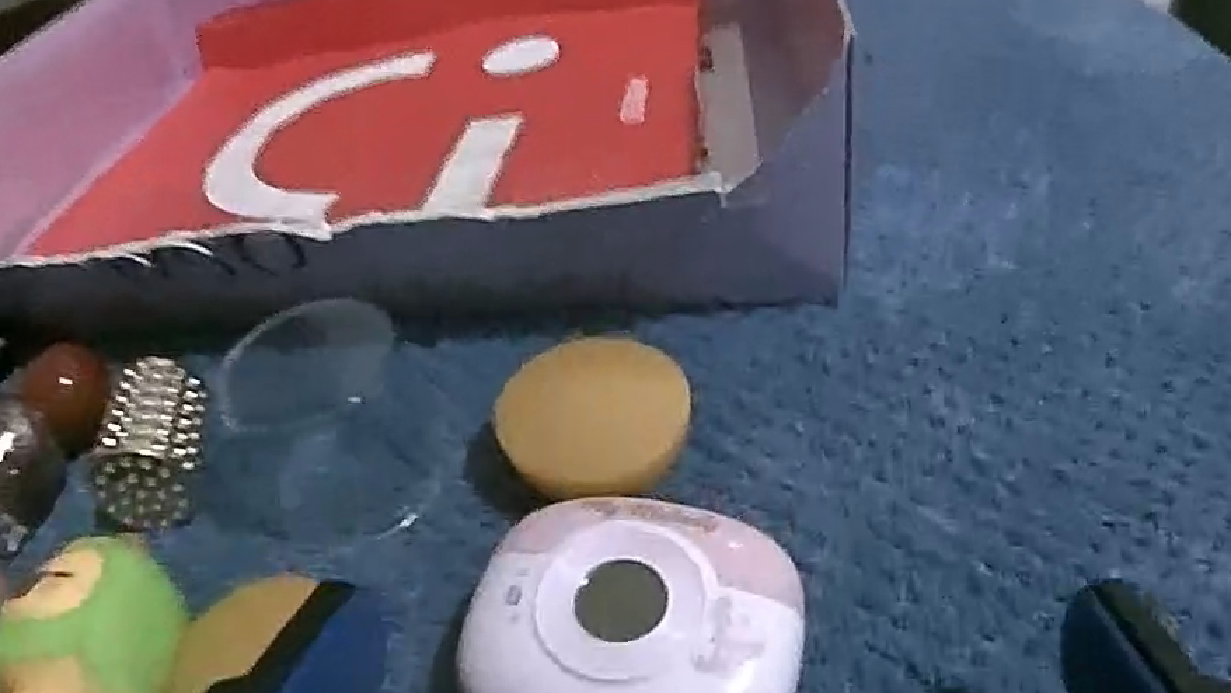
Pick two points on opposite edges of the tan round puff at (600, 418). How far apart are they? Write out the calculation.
True size ≈ 3.8 cm
Edges: (492, 418), (691, 418)
Size in the image = 691 − 492 = 199 px
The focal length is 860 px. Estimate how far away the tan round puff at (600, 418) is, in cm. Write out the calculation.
Depth = focal length × true size ÷ size in the image = 860 × 3.8 ÷ 199 = 16.4 cm
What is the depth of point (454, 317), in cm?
20.7
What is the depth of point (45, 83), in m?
0.265
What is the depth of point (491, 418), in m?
0.181
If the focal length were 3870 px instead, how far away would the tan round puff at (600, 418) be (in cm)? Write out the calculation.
Depth = focal length × true size ÷ size in the image = 3870 × 3.8 ÷ 199 = 73.9 cm
